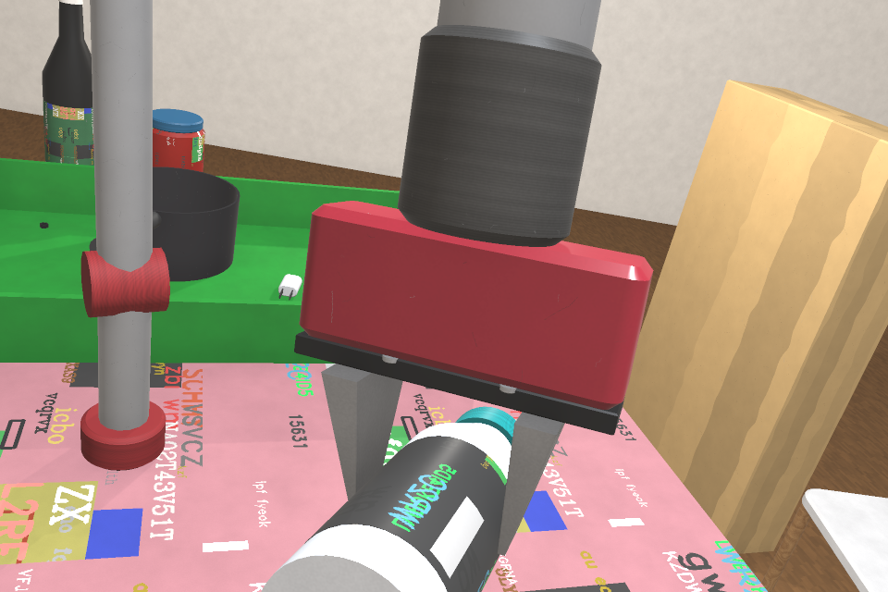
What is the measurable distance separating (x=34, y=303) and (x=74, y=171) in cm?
39.1

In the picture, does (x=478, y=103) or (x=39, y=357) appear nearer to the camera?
(x=478, y=103)

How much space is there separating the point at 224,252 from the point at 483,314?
0.87 metres

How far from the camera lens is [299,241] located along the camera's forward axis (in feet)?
3.81

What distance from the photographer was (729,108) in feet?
6.93

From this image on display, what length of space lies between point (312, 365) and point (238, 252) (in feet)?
0.98

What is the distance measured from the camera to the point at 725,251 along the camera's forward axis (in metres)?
2.10

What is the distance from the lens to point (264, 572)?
59.4cm

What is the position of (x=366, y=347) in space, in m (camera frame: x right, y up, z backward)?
(-0.021, -0.014, -0.212)

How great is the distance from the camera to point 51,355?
2.550 feet

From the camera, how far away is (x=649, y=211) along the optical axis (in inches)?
186.47

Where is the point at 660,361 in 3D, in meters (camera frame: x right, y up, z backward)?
(0.672, -0.202, -2.364)

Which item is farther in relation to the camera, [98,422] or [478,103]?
[98,422]

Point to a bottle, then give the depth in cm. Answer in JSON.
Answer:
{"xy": [416, 517], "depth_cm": 18.6}

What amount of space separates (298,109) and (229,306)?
12.445ft

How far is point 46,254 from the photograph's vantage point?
97.6 centimetres

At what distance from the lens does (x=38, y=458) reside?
2.154 ft

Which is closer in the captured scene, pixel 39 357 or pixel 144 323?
pixel 144 323
